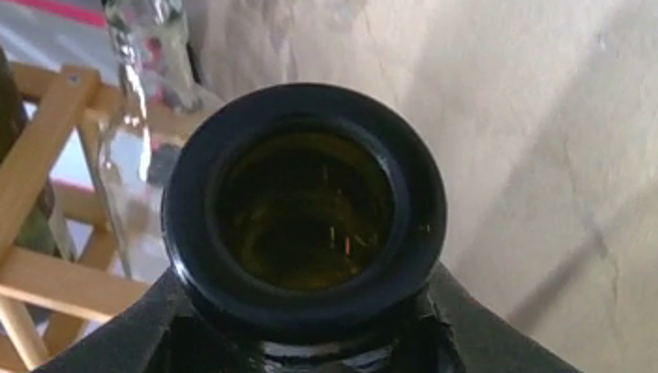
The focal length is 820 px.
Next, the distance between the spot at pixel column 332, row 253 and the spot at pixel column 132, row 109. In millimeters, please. I get 226 millimeters.
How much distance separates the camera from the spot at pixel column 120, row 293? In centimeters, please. Around 34.2 centimeters.
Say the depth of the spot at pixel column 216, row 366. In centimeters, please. It's roughly 12.2 centimeters from the lens.
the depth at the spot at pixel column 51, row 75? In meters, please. It's about 0.418 meters away.
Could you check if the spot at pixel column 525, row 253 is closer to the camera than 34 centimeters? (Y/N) Y
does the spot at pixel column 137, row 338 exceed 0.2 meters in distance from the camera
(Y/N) N
